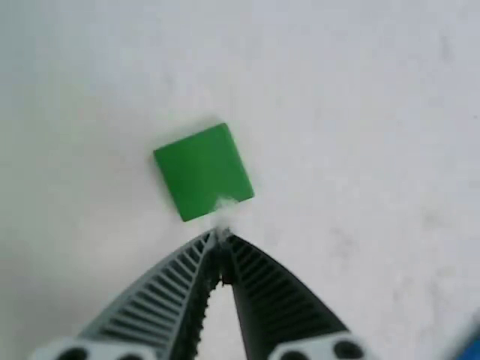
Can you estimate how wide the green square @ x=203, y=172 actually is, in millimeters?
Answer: 38 millimeters
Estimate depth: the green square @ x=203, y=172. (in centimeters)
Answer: 15.8 centimeters
